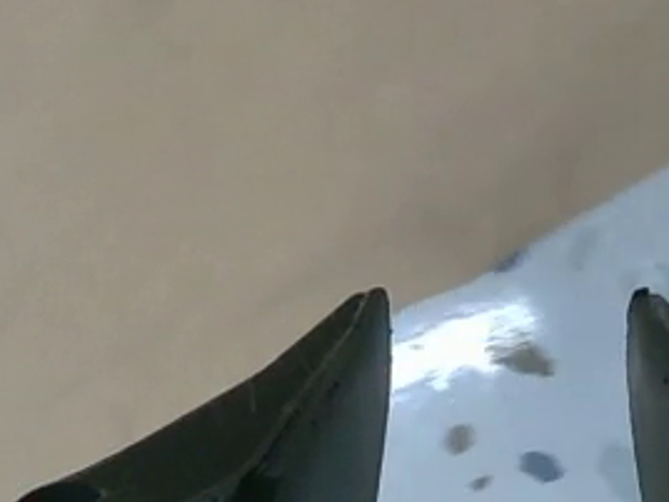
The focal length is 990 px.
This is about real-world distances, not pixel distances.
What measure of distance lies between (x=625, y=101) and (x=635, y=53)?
1.0 centimetres

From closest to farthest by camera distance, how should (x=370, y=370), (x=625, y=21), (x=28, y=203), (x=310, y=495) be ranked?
(x=310, y=495) → (x=370, y=370) → (x=625, y=21) → (x=28, y=203)

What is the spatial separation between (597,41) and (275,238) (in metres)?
0.089

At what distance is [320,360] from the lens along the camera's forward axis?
0.372 feet

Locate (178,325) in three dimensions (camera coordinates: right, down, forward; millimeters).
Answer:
(-37, 18, 256)

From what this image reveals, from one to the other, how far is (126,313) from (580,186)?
120 mm

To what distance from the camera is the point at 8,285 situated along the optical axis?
271 mm

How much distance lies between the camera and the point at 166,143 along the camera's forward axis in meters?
0.241

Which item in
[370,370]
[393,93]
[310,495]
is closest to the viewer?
[310,495]

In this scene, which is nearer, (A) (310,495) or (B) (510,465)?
(A) (310,495)

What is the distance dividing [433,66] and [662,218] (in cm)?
5.9

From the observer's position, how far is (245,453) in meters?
0.089

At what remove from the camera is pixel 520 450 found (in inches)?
9.12

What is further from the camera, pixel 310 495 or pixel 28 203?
pixel 28 203

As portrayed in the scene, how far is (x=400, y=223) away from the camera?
225 mm

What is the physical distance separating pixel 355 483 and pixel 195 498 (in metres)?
0.045

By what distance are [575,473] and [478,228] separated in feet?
0.208

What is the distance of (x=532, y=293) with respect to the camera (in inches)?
8.61

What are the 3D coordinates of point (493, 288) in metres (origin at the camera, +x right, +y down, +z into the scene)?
(0.036, 0.009, 0.222)

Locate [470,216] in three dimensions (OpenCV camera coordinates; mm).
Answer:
(31, -8, 218)

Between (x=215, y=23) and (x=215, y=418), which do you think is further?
(x=215, y=23)

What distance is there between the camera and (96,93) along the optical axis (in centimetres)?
24.4

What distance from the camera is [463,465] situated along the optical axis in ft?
0.783
